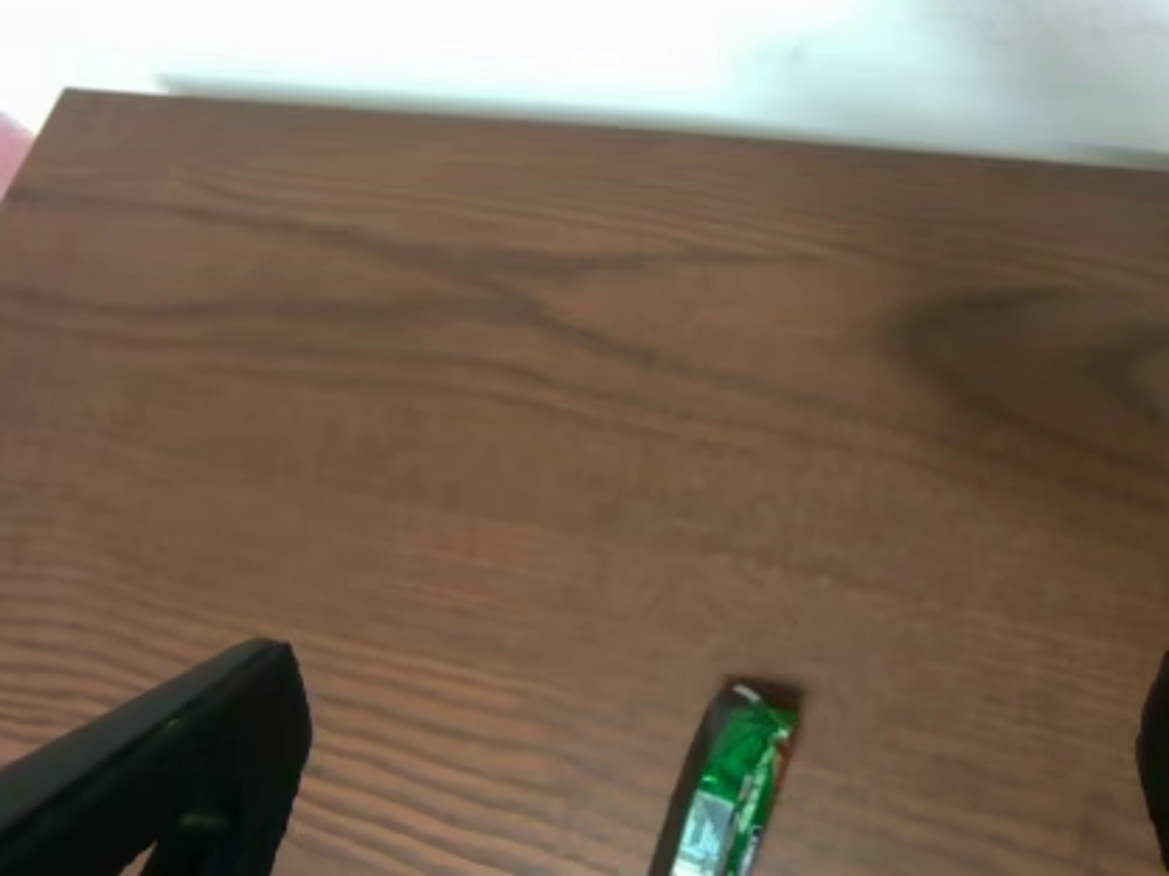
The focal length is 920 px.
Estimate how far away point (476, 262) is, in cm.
45.7
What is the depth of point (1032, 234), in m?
0.416
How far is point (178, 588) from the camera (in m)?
0.412
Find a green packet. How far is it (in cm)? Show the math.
Location: (723, 801)
Opposite edges: (683, 775), (774, 805)
Apparent size = √((774 − 683)² + (805 − 775)²) = 96 px
Physical size ≈ 3.6 cm
Distance = focal length × physical size / apparent size = 920 × 3.6 / 96 = 34.5 cm
